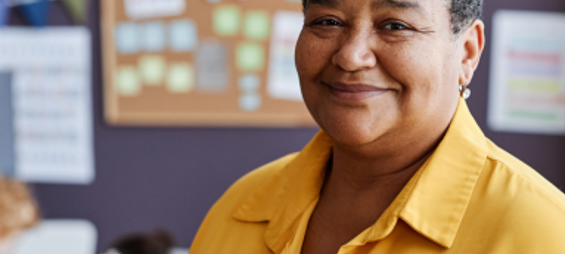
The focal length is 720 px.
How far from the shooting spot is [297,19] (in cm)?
303

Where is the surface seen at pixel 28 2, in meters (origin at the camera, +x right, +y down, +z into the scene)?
(-1.11, -0.55, 3.24)

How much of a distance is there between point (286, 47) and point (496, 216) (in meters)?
2.35

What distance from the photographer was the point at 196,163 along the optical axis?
10.6ft

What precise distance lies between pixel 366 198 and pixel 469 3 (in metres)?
0.28

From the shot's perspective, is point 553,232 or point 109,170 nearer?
point 553,232

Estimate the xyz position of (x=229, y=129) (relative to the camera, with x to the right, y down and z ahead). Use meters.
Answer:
(-0.23, 0.01, 3.17)

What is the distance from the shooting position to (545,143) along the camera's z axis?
9.48 feet

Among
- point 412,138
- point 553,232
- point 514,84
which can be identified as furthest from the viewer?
point 514,84

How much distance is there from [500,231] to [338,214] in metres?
0.26

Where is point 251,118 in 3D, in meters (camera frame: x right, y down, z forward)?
(-0.13, -0.03, 3.12)

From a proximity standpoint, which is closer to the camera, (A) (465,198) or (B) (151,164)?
(A) (465,198)

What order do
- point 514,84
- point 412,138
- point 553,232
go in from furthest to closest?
1. point 514,84
2. point 412,138
3. point 553,232

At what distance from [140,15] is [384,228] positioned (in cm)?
251

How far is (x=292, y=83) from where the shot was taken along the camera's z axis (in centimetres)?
308

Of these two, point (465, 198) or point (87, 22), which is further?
point (87, 22)

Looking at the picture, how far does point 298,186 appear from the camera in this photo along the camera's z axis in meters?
1.02

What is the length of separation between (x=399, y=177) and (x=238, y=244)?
10.1 inches

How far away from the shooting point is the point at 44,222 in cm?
326

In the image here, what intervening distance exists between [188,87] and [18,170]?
89cm

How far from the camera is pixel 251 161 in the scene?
3168 millimetres

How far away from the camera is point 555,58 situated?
111 inches

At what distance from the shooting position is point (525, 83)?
2871 millimetres
